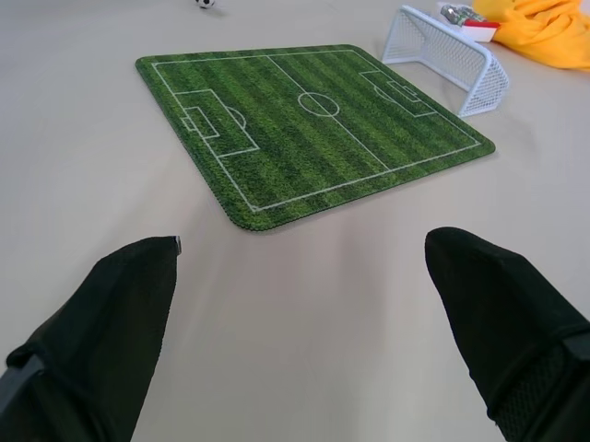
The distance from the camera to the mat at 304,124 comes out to 10.4 inches.
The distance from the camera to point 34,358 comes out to 2.2 inches.
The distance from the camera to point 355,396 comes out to 5.4 inches.
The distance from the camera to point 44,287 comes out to 5.8 inches.
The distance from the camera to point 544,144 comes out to 12.3 inches.
